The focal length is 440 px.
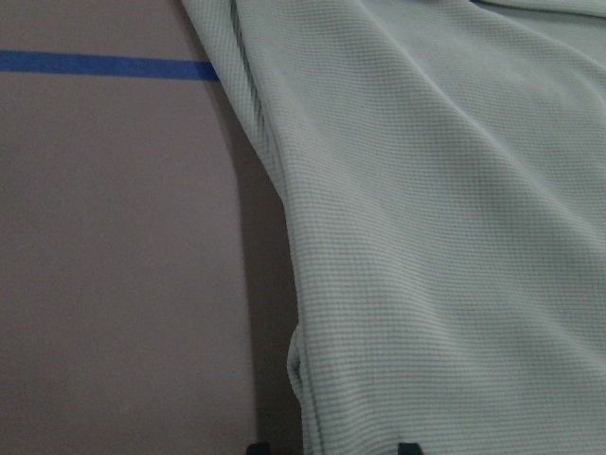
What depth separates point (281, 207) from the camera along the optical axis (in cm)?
19.0

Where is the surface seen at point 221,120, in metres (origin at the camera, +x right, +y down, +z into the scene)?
(-0.037, -0.049, 0.197)

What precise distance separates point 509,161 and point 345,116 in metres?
0.088

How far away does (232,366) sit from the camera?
16.4 centimetres

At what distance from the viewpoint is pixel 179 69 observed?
199 millimetres

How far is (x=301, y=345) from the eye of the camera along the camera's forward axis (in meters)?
0.159

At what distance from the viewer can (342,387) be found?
154mm

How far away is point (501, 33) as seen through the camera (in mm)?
258

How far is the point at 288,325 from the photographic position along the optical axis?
174 mm

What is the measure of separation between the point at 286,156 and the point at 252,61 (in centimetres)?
5.5

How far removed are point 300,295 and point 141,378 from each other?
0.207 ft

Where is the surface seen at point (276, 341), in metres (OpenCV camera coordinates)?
(-0.010, 0.043, 0.171)

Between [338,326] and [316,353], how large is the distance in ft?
0.042

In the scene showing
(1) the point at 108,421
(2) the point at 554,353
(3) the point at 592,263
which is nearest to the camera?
(1) the point at 108,421

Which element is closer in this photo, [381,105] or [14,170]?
[14,170]

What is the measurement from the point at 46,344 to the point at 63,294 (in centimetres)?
1.8

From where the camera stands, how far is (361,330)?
16.3 cm

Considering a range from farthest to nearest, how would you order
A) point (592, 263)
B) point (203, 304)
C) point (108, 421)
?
point (592, 263) > point (203, 304) > point (108, 421)

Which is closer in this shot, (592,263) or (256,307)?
(256,307)

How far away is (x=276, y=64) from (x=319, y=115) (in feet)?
0.103

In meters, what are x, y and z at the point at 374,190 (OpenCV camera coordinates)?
(0.032, -0.018, 0.196)

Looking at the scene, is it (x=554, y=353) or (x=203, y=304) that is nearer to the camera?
(x=203, y=304)

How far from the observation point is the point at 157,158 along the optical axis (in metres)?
0.184
